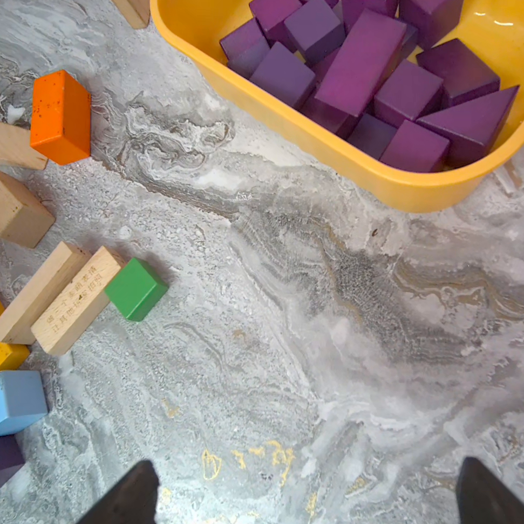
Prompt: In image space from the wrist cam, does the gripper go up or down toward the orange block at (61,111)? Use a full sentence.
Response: In my own camera frame, to point at the orange block at (61,111) I have to go up.

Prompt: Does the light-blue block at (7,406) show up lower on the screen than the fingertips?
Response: No.

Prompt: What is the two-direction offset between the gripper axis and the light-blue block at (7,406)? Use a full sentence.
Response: To line the gripper up with the light-blue block at (7,406) in its own frame, it should move 0.187 m left and 0.085 m down.

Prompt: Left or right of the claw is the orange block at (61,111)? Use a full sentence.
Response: Relative to the gripper, the orange block at (61,111) is on the left.

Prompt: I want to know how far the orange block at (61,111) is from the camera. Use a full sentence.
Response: From where the picture was taken, the orange block at (61,111) is about 0.279 m away.

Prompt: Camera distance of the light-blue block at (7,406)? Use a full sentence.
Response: From where the picture was taken, the light-blue block at (7,406) is about 0.230 m away.

